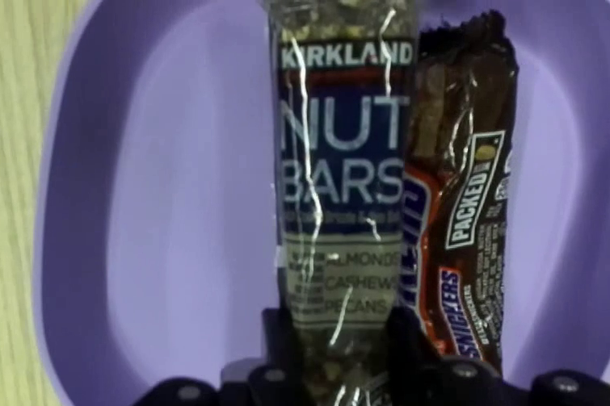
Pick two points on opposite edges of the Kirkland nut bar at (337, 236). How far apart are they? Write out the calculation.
Actual size ~ 3.1 cm
Endpoints: (279, 236), (401, 236)
Apparent size = 401 - 279 = 122 px
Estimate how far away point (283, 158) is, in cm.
14.8
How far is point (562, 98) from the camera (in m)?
0.188
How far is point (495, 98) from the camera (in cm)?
16.5
